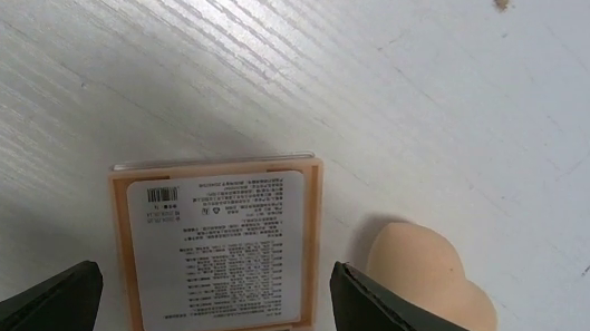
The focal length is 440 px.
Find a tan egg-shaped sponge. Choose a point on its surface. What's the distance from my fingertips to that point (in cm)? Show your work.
Where the fingertips would meet: at (214, 273), depth ≈ 14.9 cm
Tan egg-shaped sponge: at (413, 260), depth ≈ 14.7 cm
Forward = object depth − fingertip depth = 14.7 − 14.9 = -0.2 cm
Right of the fingertips ≈ 6.7 cm
Down from the fingertips ≈ -0.5 cm
Distance = √(forward² + right² + down²) = √((-0.2)² + 6.7² + (-0.5)²) = 6.7 cm
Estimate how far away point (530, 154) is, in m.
0.168
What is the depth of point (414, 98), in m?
0.152
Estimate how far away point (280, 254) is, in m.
0.156
